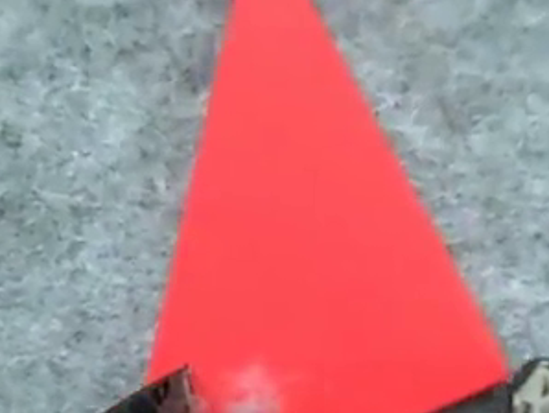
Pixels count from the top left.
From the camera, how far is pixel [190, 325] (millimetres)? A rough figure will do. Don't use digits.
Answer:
One hundred eighteen millimetres
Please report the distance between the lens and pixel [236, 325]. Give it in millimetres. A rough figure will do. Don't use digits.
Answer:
One hundred seventeen millimetres
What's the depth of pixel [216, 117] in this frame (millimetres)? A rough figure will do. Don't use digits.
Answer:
One hundred twelve millimetres
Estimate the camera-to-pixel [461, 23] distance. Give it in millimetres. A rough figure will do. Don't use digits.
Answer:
One hundred nine millimetres
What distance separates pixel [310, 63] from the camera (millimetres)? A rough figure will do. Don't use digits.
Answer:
One hundred nine millimetres
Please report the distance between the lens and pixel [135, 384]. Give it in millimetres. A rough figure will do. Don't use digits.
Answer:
One hundred twenty-five millimetres
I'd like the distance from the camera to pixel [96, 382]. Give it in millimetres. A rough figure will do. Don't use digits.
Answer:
One hundred twenty-five millimetres
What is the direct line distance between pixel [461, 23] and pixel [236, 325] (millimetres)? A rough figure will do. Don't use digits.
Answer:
Fifty millimetres
